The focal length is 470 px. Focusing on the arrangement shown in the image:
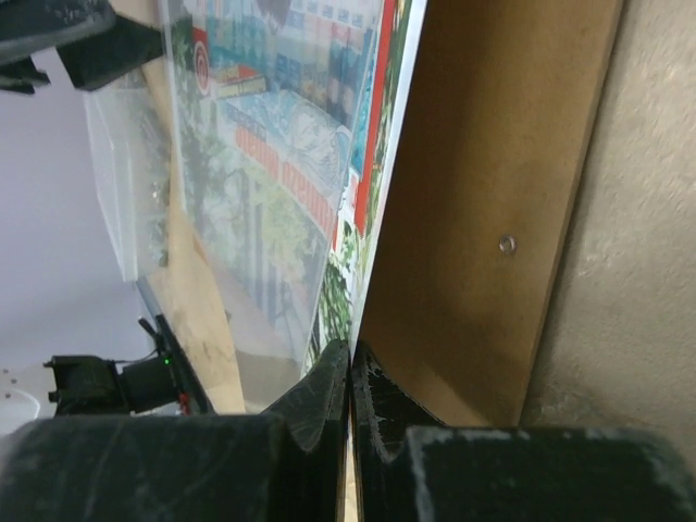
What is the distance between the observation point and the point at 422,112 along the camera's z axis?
13.0cm

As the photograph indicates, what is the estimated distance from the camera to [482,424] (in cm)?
13.5

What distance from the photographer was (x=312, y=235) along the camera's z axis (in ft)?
0.608

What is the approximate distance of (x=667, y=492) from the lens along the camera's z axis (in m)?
0.030

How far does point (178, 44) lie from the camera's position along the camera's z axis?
1.000ft

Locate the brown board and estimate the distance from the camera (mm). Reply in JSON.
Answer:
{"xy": [473, 196], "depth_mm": 120}

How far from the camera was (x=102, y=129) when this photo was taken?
1.329 feet

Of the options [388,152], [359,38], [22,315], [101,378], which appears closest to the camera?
[388,152]

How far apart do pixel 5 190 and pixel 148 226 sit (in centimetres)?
35.3

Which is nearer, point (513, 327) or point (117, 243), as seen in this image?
point (513, 327)

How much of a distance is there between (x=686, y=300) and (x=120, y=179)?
40.9 centimetres

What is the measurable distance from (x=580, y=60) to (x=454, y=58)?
0.035 metres

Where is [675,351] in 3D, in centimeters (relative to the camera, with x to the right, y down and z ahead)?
(6.3, 1.8, 8.9)

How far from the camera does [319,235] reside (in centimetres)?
18.0

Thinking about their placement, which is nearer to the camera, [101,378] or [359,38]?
[359,38]

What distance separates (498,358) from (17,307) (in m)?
0.836

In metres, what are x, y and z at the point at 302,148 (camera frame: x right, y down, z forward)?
(-0.017, -0.043, 0.183)

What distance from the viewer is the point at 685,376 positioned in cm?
8.8
